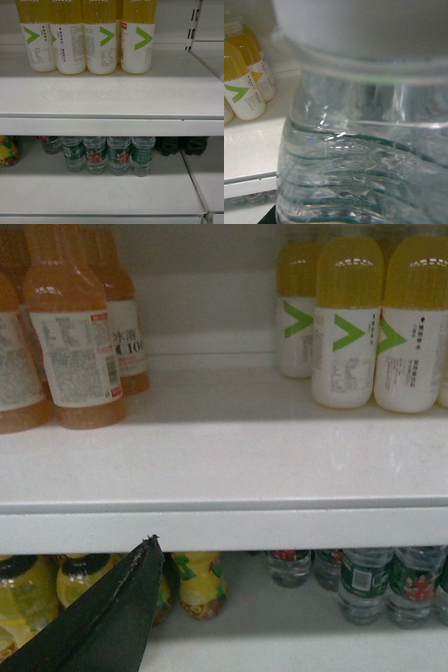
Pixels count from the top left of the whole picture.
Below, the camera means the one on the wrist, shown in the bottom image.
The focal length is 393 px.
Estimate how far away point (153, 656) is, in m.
0.501
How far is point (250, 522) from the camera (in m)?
0.269
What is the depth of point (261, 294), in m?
0.512
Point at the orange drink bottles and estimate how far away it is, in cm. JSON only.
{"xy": [72, 331], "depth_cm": 33.4}
